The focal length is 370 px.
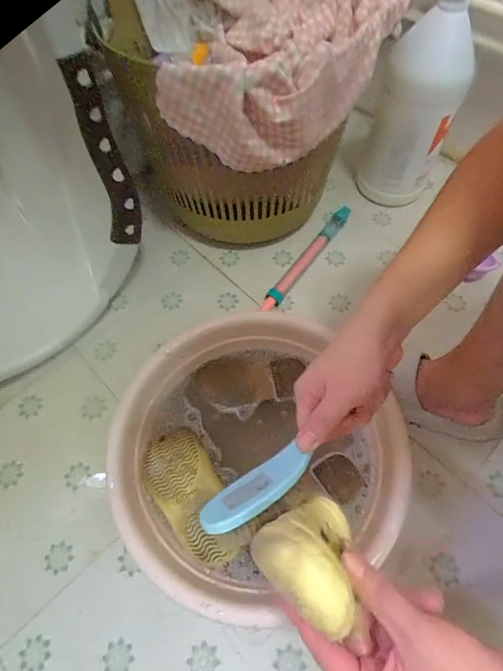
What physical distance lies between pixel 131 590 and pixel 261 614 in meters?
0.223

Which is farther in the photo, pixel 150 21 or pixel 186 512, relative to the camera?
pixel 150 21

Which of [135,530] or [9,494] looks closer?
[135,530]

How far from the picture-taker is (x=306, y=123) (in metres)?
0.472

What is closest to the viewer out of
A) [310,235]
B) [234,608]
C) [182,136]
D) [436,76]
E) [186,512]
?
[234,608]

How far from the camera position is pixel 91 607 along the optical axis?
1.607ft

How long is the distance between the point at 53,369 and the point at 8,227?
241mm

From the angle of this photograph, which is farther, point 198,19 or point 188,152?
point 198,19

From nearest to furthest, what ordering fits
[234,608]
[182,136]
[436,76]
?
1. [234,608]
2. [182,136]
3. [436,76]

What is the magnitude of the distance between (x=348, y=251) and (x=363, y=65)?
0.322 m

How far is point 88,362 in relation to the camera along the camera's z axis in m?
0.657

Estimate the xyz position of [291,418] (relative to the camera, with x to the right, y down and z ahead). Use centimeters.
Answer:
(5.6, 11.6, 52.6)

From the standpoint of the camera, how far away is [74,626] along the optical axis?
482 mm

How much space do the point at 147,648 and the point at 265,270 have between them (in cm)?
60.8

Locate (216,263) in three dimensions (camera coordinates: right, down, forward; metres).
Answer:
(-0.070, -0.144, 0.748)

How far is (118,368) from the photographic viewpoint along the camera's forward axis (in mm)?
657

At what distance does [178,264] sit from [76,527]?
0.477 m

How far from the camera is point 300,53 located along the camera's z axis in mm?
436

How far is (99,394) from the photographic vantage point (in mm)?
636

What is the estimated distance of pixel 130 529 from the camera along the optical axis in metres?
0.401

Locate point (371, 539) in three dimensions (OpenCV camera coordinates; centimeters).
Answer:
(13.2, 22.4, 41.0)

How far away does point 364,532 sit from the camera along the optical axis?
0.425m

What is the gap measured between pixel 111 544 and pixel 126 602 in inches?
2.89
